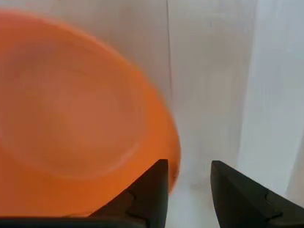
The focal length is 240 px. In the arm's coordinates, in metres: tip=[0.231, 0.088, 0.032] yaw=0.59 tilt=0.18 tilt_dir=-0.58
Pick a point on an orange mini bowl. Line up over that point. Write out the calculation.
Orange mini bowl: pixel (49, 112)
Going straight down, the gripper lands at: (183, 123)
Offset right in the picture: about -0.076 m
Offset up in the picture: about 0.012 m
Picture right, in the arm's axes = (cos(yaw), sin(yaw)) = (cos(0.59), sin(0.59)) = (0.831, 0.556)
Picture up, in the arm's axes = (-sin(yaw), cos(yaw)) = (-0.556, 0.831)
Move = offset right * picture right + offset up * picture up = -0.076 * (0.831, 0.556) + 0.012 * (-0.556, 0.831) = (-0.070, -0.032) m
Target = tip + move = (0.231, 0.088) + (-0.070, -0.032) = (0.161, 0.056) m
Length of the move = sqrt((-0.070)^2 + (-0.032)^2) = 0.077 m
Lined up before the move (within 0.02 m)? 0.077 >= 0.02, so no
